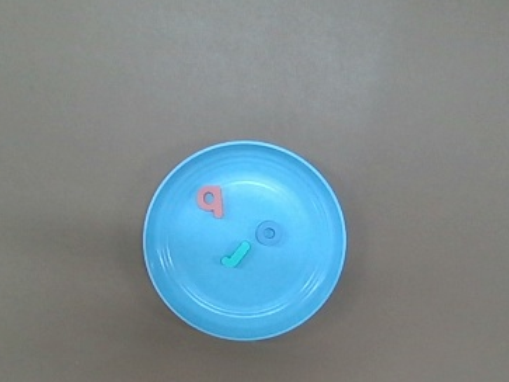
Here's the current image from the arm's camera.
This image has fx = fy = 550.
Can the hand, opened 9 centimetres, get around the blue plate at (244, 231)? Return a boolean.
False
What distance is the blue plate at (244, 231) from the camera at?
It's roughly 548 millimetres from the lens.
